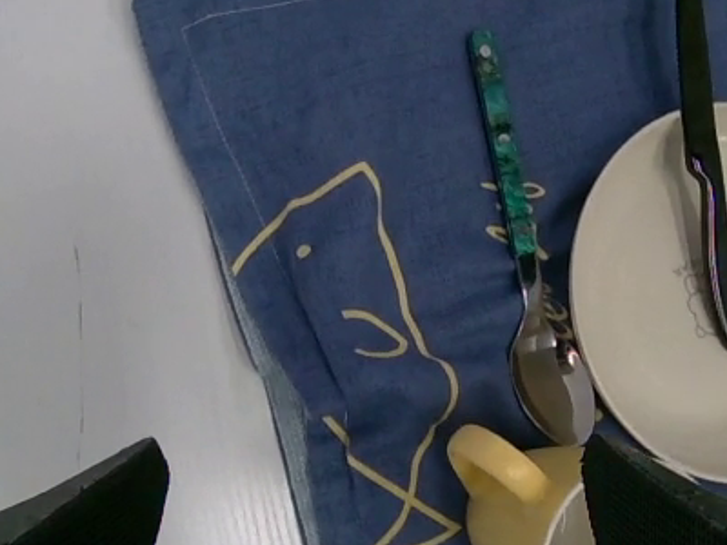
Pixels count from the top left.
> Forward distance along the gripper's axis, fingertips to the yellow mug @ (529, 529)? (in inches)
1.6 inches.
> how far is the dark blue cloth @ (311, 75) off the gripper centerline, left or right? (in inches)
1.1 inches to the left.
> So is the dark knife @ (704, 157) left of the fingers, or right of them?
Right.
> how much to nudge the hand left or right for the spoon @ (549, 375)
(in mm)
86 millimeters to the right.
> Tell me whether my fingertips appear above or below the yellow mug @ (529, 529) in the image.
Above.
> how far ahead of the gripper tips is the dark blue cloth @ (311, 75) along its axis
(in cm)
23.5 centimeters.
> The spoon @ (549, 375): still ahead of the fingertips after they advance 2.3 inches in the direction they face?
Yep.
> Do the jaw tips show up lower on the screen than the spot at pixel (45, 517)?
Nope.
